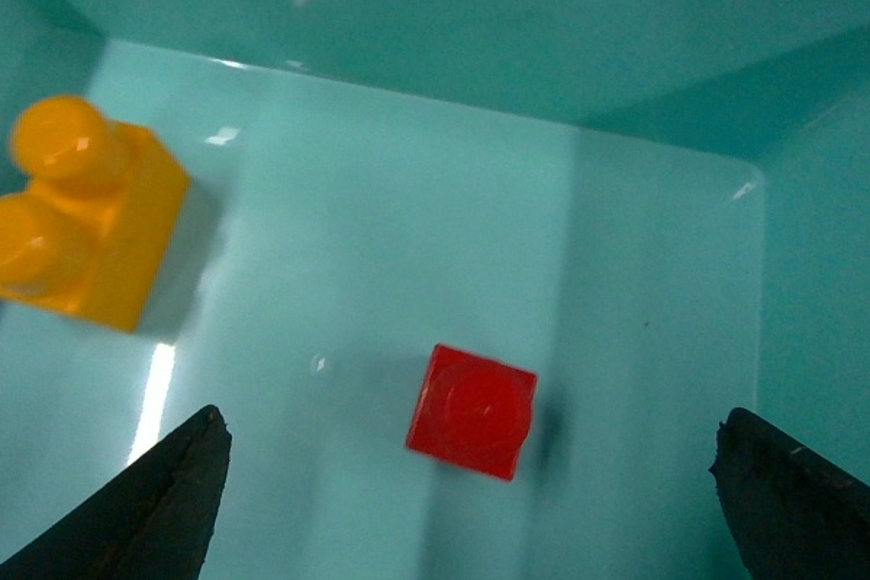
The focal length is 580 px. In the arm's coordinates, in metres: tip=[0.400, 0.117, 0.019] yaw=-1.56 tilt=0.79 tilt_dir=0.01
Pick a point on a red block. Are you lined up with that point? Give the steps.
Red block: at (473, 413)
Spot straight below the gripper: (450, 417)
Error right in the image ~ 0.005 m
Error up in the image ~ 0.001 m
Image right, in the arm's axes = (cos(yaw), sin(yaw)) = (cos(-1.56), sin(-1.56)) = (0.011, -1.000)
Image up, in the arm's axes = (-sin(yaw), cos(yaw)) = (1.000, 0.011)
Move = error right * image right + error up * image up = 0.005 * (0.011, -1.000) + 0.001 * (1.000, 0.011) = (0.001, -0.005) m
New position = tip + move = (0.400, 0.117) + (0.001, -0.005) = (0.401, 0.112) m
Distance to move = sqrt(0.001**2 + (-0.005)**2) = 0.005 m
Lined up (within 0.02 m)? 0.005 < 0.02, so yes
